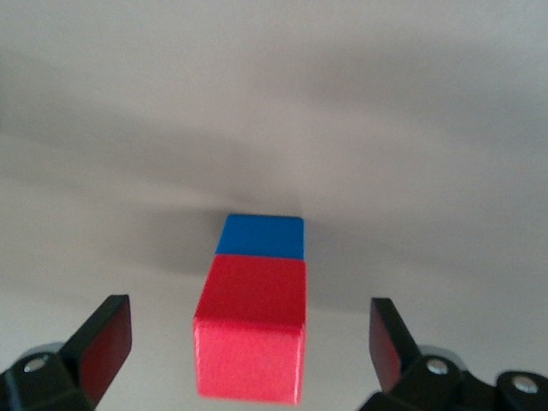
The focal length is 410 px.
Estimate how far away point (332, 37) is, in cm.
22.2
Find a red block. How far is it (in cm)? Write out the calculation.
Location: (251, 344)
Endpoints: (193, 324), (305, 332)
Span in pixels = sqrt((305 - 193)^2 + (332 - 324)^2) = 112 px
Real span: about 5.2 cm
Distance = focal length * real span / span in pixels = 410 * 5.2 / 112 = 19.0 cm
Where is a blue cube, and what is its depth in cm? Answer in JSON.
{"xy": [261, 236], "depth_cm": 24.4}
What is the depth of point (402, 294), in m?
0.28
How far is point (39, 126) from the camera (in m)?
0.25
